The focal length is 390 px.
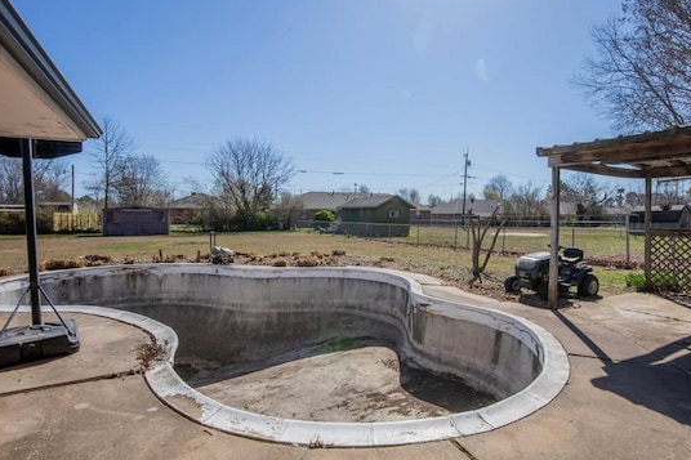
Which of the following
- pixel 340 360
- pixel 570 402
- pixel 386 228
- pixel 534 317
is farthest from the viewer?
pixel 386 228

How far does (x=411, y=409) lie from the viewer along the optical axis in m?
5.14

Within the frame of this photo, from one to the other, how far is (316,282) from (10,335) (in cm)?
631

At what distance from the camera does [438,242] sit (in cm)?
2001

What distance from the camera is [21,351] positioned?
13.9 ft

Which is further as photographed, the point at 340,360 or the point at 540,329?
the point at 340,360

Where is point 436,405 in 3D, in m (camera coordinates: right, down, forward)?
(1.22, 2.33, 5.26)

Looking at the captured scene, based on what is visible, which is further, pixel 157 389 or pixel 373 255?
pixel 373 255

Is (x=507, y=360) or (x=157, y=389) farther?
(x=507, y=360)

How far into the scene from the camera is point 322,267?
10.7 m

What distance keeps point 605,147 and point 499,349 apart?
11.1ft

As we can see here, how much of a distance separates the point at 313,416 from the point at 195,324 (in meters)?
5.88

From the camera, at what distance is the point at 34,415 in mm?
3157

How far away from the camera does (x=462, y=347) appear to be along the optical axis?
6080 millimetres

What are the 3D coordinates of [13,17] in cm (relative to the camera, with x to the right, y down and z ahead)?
(-164, -106, 202)

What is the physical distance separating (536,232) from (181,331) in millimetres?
27741

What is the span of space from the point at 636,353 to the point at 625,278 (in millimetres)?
5322

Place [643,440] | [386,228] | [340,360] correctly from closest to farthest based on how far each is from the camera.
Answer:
1. [643,440]
2. [340,360]
3. [386,228]

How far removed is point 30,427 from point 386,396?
13.1ft

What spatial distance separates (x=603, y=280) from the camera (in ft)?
29.5

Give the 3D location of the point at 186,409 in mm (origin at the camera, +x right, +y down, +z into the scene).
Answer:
(-1224, 1384, 3157)

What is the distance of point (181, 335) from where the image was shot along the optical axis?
960cm

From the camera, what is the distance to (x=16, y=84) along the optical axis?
2.69m
